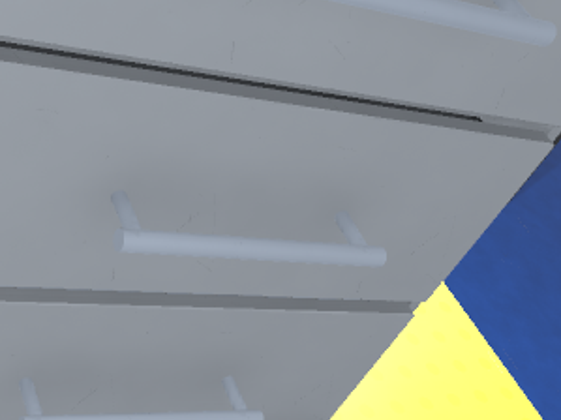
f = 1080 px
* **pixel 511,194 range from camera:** 63.9 cm
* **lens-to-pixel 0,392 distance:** 58.4 cm
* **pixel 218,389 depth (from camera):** 67.0 cm
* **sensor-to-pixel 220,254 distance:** 51.4 cm
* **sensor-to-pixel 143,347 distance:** 60.7 cm
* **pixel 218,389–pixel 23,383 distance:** 13.7 cm
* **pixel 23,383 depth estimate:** 58.1 cm
